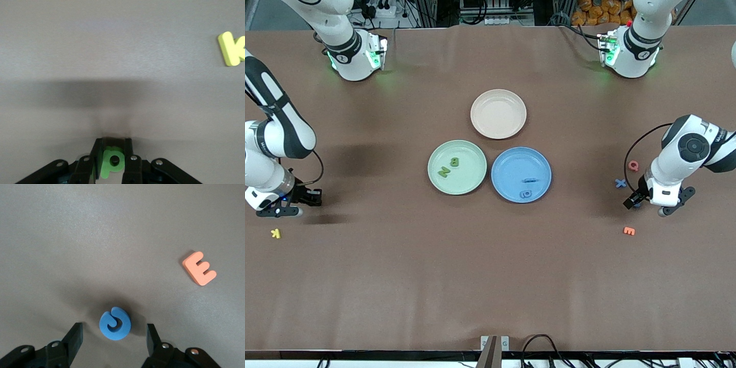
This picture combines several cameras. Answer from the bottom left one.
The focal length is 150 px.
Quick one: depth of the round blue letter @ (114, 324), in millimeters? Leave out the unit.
151
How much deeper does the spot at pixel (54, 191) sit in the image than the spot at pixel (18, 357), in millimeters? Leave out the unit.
48
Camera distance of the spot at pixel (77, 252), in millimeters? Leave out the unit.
151
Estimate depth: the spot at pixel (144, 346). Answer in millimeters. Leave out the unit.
162
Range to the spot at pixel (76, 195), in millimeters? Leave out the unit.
145
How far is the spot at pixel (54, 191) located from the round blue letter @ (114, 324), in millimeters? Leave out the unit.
145
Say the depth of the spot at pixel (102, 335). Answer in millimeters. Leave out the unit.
160
